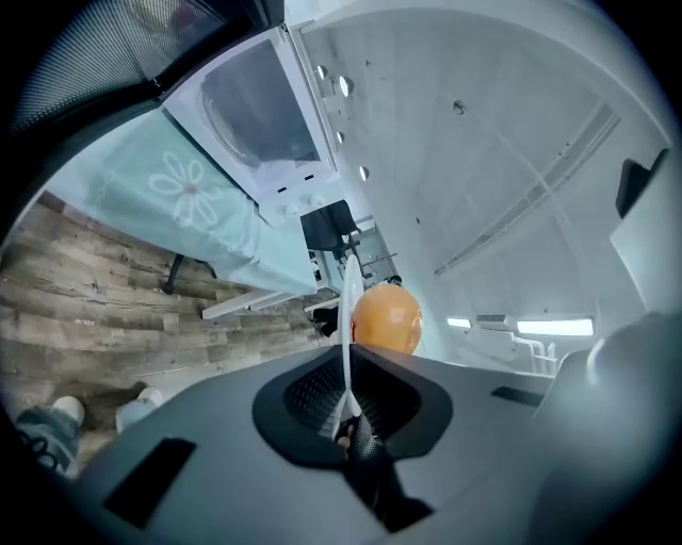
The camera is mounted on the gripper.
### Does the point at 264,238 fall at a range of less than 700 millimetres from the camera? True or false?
true

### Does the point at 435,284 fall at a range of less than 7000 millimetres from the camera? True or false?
true

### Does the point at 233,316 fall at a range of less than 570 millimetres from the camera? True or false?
false

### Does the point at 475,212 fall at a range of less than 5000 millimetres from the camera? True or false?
true

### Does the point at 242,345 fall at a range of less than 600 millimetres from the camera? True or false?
false

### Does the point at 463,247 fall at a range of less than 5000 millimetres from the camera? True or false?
true

